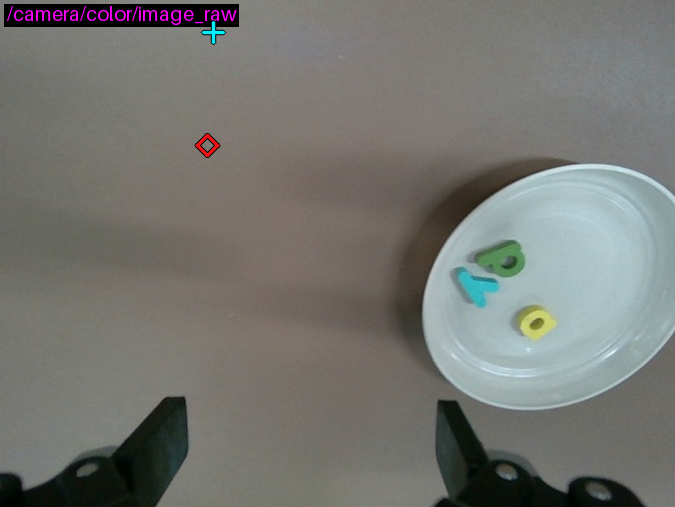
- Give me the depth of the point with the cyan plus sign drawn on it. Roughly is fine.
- approximately 0.25 metres
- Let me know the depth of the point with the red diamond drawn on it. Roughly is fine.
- approximately 0.27 metres
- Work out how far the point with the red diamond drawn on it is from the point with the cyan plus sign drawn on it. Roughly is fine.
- approximately 0.07 metres
